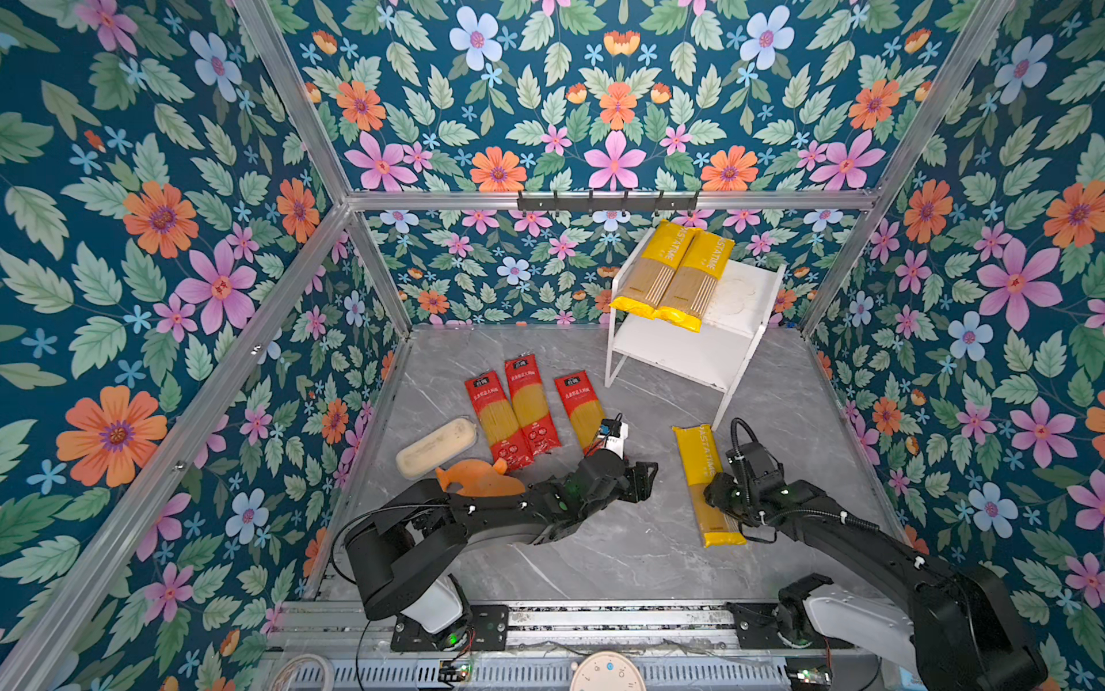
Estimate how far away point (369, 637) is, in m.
0.752
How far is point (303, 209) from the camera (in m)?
0.847
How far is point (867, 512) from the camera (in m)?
0.894
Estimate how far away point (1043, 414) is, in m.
0.631
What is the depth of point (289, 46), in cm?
74.5
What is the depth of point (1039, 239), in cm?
63.1
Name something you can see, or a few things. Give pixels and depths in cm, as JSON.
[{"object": "black hook rail", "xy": [590, 204], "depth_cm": 92.7}, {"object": "white round timer", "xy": [608, 670], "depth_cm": 69.5}, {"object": "white two-tier shelf", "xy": [733, 328], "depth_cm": 77.5}, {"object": "aluminium base rail", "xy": [544, 624], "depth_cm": 77.1}]
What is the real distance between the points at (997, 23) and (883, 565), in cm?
88.3
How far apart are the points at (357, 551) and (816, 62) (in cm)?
103.9
